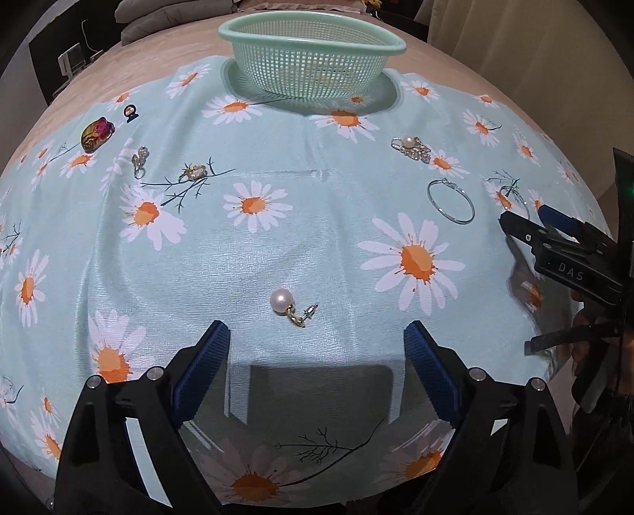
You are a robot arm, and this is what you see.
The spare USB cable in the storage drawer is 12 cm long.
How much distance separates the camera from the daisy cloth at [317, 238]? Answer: roughly 13.4 cm
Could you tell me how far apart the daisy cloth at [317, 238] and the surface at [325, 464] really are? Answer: roughly 12.3 cm
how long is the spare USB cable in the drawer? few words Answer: 12 cm long
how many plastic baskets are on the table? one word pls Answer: One
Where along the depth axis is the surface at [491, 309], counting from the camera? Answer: roughly 12.9 cm
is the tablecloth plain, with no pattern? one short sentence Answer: No, it's printed with daisies.
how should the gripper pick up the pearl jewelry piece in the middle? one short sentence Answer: Close the jaws gently around it with light force so the pearl isn't scratched or knocked loose.
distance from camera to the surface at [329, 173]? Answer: roughly 16.2 cm
